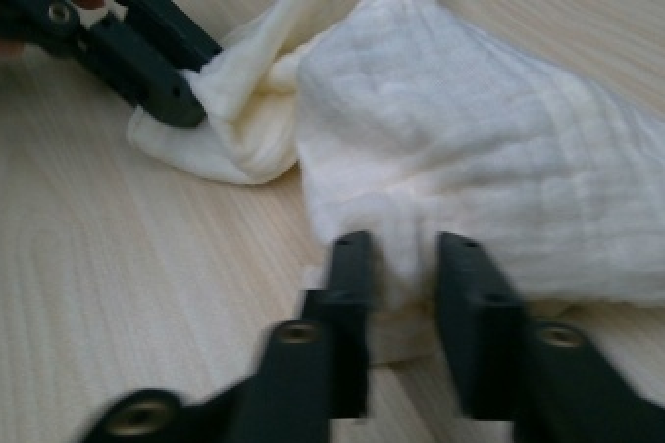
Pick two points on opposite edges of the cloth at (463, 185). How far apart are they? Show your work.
Actual span ≈ 9.0 cm
Endpoints: (388, 359), (521, 51)
Span in the image = √((521 − 388)² + (359 − 51)²) = 335 px
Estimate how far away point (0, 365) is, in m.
0.136
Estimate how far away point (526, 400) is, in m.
0.068
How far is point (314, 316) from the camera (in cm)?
7.6
